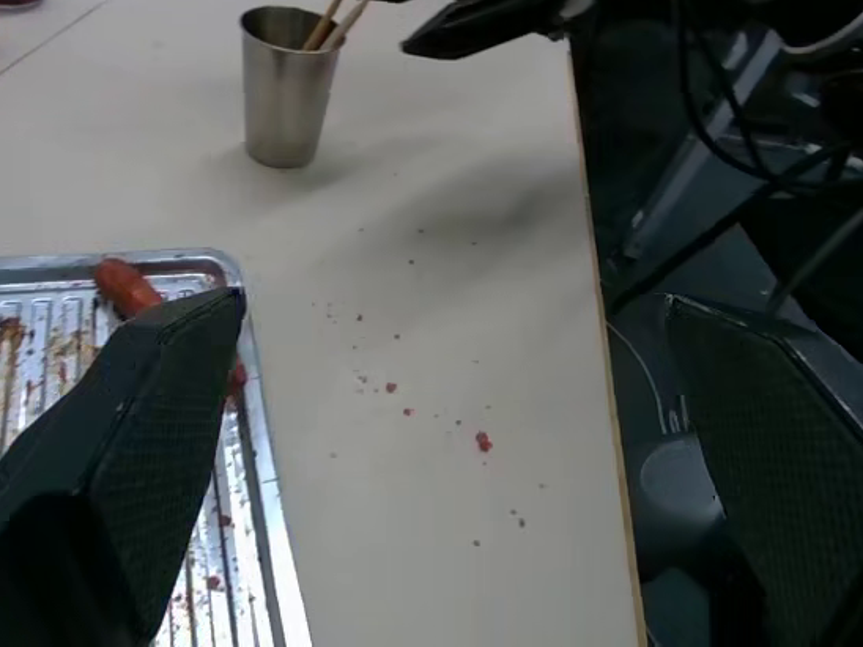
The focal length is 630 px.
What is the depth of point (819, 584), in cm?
6.5
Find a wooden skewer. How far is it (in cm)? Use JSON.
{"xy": [312, 44], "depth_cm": 36.4}
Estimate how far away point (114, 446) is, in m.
0.060
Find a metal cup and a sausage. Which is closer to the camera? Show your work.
Metal cup: at (288, 81), depth ≈ 36.3 cm
Sausage: at (120, 280), depth ≈ 28.4 cm
Compare the depths: 28.4 < 36.3
Answer: sausage
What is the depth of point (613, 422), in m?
0.317
